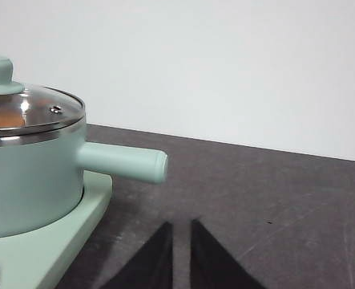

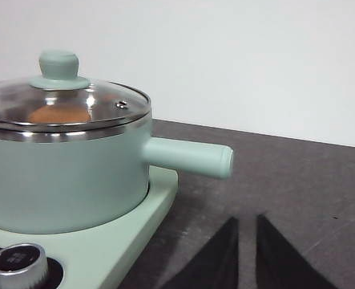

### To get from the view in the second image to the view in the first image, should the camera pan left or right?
Right

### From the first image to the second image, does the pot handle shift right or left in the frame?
Right

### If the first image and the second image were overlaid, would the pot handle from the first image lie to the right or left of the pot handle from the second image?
Left

